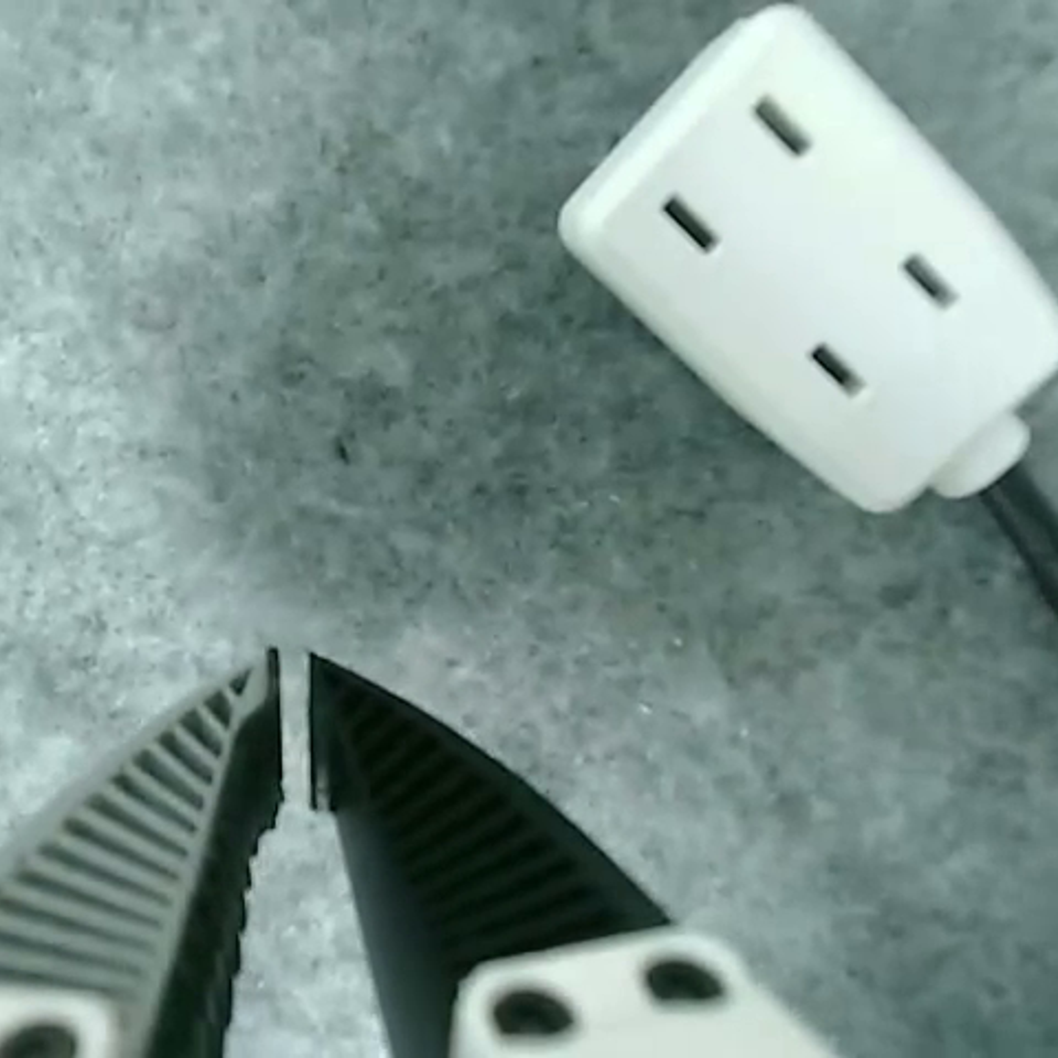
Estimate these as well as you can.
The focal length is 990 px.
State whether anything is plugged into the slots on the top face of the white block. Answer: No, they are empty
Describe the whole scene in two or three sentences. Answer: A white power outlet block with four visible slots and a dark cord lies at the upper right on a mottled grey surface. At the lower left, two dark, ribbed gripper fingers with white mounts reach into view. The rest of the surface is mostly bare.
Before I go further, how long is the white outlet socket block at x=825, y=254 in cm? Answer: Along its longest axis, the white outlet socket block at x=825, y=254 measures 5.6 cm.
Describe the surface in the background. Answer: Mottled, speckled grey-green surface
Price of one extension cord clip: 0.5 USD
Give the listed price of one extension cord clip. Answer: 0.5 USD
